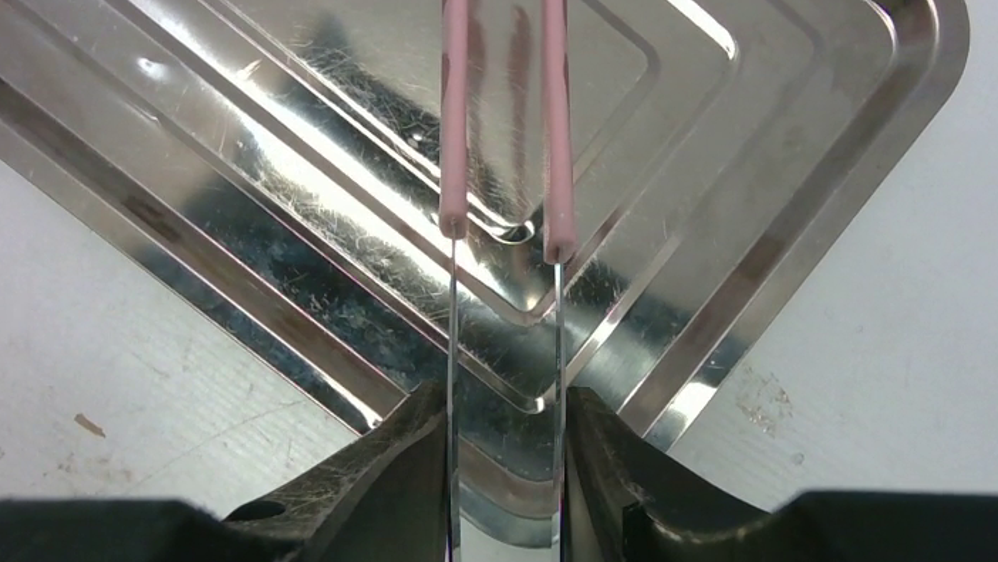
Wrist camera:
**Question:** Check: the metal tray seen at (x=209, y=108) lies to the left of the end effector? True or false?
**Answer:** true

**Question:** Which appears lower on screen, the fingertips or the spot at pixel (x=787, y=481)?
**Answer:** the spot at pixel (x=787, y=481)

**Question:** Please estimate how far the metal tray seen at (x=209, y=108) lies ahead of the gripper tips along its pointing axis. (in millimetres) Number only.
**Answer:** 116

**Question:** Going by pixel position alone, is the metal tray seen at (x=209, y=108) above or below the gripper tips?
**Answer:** above

